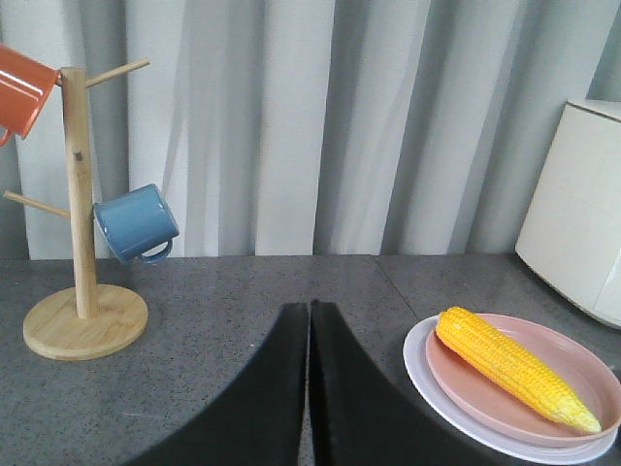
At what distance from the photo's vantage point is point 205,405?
0.478m

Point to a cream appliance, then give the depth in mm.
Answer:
(576,214), 738 mm

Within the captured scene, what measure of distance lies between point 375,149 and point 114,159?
37.7 centimetres

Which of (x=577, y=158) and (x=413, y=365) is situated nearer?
(x=413, y=365)

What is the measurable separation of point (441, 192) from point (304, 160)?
256 mm

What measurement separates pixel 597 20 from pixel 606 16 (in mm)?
16

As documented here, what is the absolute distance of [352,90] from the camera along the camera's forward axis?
692mm

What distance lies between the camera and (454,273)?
79.7cm

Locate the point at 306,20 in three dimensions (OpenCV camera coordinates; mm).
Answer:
(-2, -252, 603)

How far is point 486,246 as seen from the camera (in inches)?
35.71

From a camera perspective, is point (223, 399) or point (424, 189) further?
point (424, 189)

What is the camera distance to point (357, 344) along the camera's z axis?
0.092 m

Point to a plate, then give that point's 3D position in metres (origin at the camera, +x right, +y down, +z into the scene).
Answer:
[436, 389], at (0.131, 0.171, 0.488)

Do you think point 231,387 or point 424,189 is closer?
point 231,387

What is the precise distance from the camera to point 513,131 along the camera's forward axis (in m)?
0.808

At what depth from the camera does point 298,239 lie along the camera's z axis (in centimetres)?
76.2

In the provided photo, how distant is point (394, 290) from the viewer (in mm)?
717

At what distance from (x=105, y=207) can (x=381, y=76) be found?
405 millimetres

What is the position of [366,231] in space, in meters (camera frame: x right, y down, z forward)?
(0.098, 0.016, 0.792)
